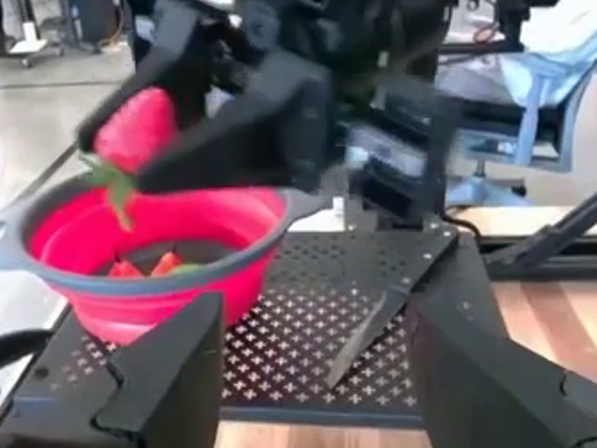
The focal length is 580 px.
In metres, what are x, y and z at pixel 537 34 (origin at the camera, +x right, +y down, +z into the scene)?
(0.736, -0.584, 1.825)

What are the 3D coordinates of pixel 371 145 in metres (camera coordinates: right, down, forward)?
(0.029, -0.031, 0.234)

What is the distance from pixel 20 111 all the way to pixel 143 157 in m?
4.577

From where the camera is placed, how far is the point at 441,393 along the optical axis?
0.297ft

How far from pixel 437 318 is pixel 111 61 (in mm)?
5740

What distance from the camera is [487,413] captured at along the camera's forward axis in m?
0.077

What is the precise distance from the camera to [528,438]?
0.222 feet

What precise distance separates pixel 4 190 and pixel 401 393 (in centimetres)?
318.3

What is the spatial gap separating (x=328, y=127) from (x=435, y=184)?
0.047 metres

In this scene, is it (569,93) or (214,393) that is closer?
(214,393)

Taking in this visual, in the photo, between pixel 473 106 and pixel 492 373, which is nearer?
pixel 492 373

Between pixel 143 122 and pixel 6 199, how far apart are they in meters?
3.077

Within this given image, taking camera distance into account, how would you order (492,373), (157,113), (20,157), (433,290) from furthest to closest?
(20,157), (433,290), (157,113), (492,373)

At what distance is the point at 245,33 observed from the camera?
264mm

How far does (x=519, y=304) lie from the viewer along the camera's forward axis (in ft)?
2.113

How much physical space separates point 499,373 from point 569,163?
7.401ft

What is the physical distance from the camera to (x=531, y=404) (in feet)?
0.221

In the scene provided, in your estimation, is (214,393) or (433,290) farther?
(433,290)

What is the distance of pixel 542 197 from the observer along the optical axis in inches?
103.60

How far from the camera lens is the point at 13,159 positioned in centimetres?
340.6

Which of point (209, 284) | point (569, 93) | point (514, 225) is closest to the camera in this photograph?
point (209, 284)

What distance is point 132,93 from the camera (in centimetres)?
23.5

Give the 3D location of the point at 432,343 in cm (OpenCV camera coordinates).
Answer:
(2.1, 1.9, 9.4)
